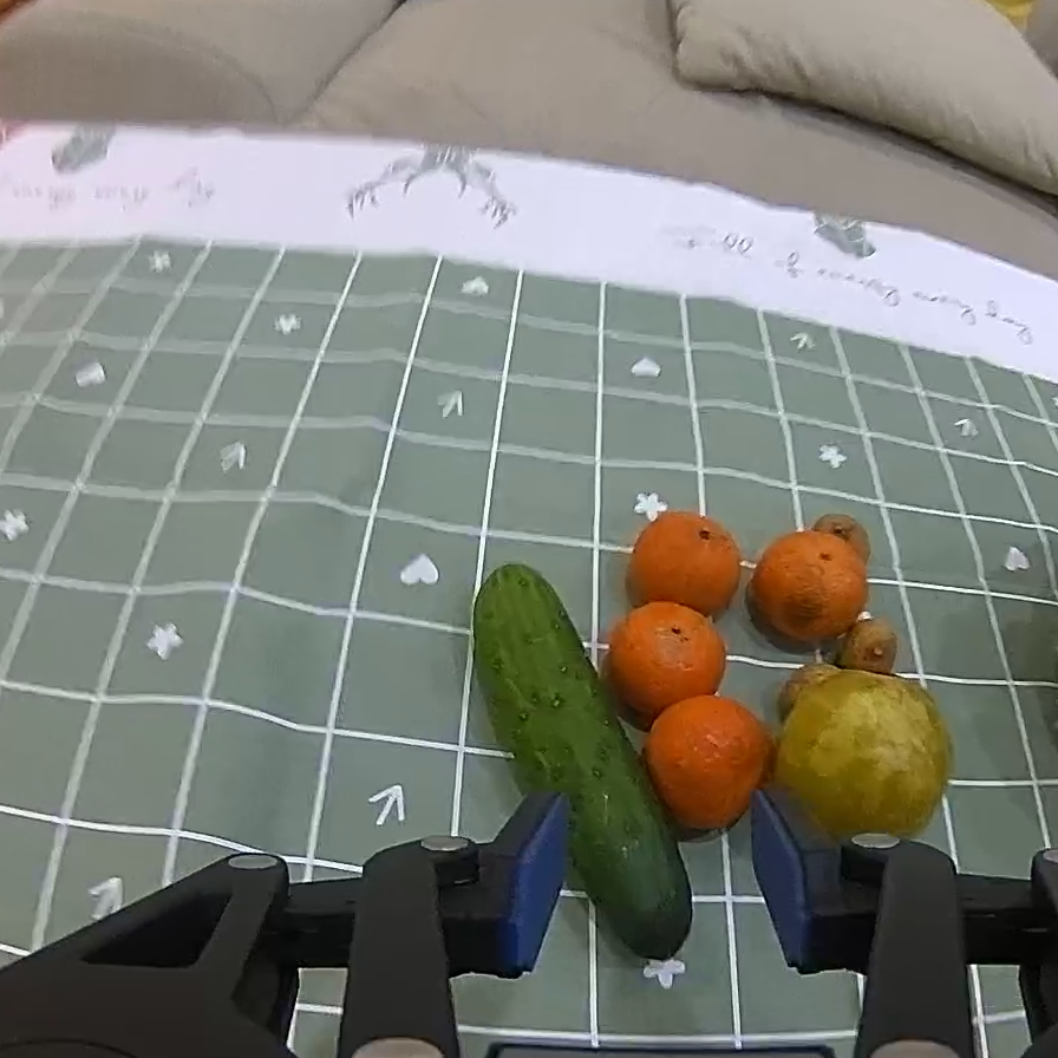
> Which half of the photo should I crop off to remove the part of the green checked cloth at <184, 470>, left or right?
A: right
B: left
B
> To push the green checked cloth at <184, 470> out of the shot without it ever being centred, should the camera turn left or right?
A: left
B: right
B
